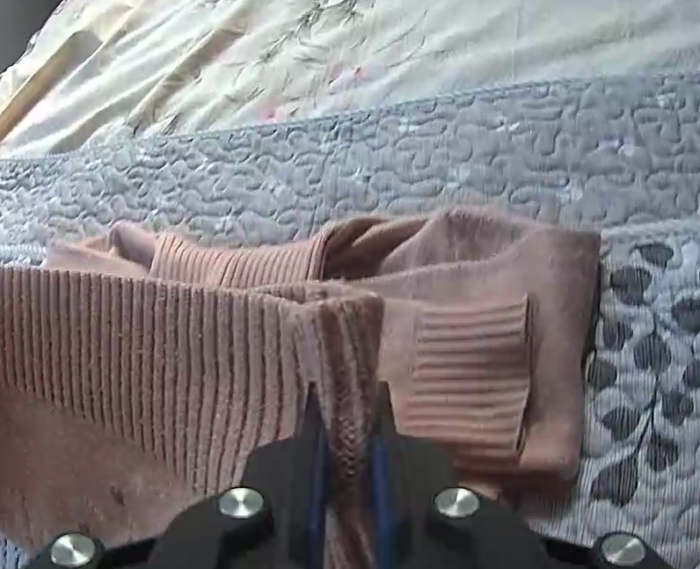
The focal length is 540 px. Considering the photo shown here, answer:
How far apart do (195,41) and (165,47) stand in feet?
0.21

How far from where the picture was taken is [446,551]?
7.1 centimetres

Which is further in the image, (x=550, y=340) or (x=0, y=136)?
(x=0, y=136)

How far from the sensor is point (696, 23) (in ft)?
1.27

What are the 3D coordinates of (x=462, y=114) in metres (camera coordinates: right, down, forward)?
(0.098, -0.147, 0.447)

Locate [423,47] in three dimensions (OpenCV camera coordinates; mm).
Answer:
(76, -243, 515)

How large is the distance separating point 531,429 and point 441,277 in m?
0.12

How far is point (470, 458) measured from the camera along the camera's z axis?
278mm

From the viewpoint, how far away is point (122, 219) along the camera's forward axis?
0.55m

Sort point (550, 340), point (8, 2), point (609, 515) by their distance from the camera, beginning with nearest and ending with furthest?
1. point (609, 515)
2. point (550, 340)
3. point (8, 2)

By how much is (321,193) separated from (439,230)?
140 mm

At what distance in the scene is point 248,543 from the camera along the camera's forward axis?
6.9 centimetres

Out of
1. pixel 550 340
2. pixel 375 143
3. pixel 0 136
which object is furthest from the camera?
pixel 0 136

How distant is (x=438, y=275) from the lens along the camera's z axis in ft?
1.18

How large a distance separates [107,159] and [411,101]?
0.36m

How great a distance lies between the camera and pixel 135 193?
556mm

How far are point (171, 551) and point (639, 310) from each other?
1.004ft

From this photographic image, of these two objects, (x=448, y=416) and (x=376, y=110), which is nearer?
(x=448, y=416)

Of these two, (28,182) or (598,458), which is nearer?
(598,458)

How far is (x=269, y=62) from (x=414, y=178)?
27.5cm

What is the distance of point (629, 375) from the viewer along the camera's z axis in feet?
0.92

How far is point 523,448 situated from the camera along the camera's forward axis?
0.27m

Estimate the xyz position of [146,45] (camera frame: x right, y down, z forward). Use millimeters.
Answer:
(-308, -360, 719)
